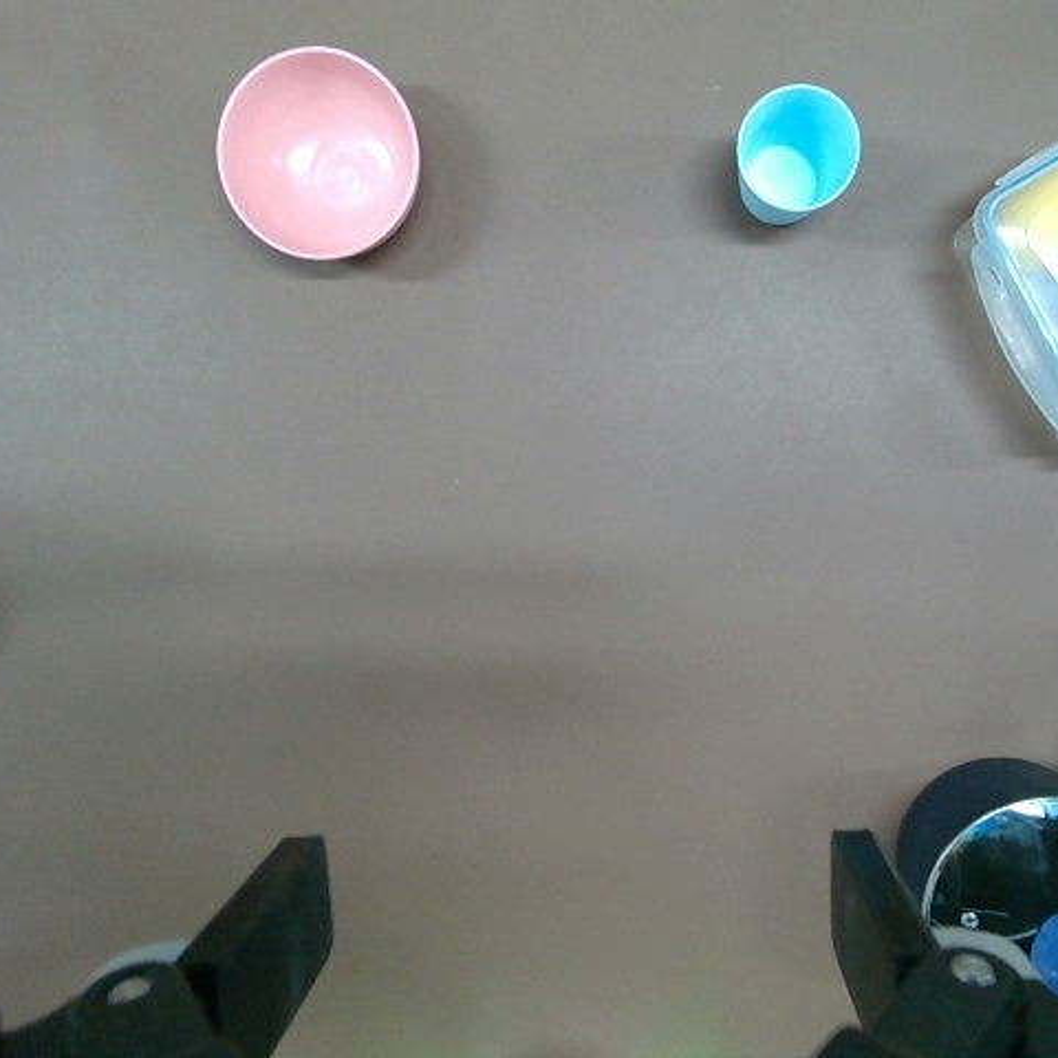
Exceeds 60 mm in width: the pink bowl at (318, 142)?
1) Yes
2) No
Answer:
1
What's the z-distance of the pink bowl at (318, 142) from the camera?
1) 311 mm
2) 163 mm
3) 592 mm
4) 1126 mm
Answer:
3
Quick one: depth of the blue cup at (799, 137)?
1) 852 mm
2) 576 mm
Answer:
2
